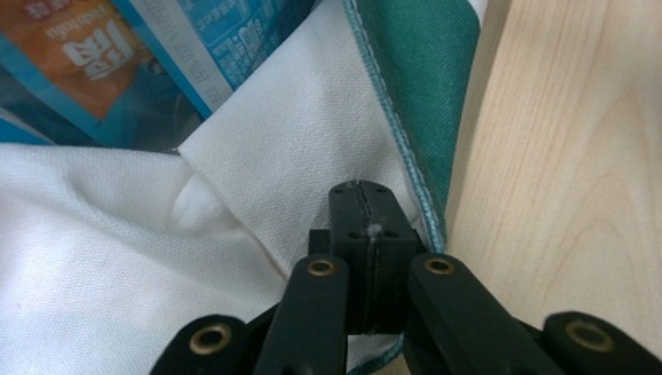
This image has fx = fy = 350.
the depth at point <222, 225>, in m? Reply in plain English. Seen from the camera, point <222, 225> lies at a depth of 0.128 m.
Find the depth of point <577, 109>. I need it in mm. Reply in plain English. The estimated depth of point <577, 109> from the camera is 120 mm.
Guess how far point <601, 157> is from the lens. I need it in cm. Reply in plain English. The depth of point <601, 157> is 11.3 cm.
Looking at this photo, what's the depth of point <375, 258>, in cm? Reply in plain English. In camera coordinates, point <375, 258> has a depth of 8.0 cm.
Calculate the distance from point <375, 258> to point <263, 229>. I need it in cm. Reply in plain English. Point <263, 229> lies at a distance from point <375, 258> of about 4.9 cm.
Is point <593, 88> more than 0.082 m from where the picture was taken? yes
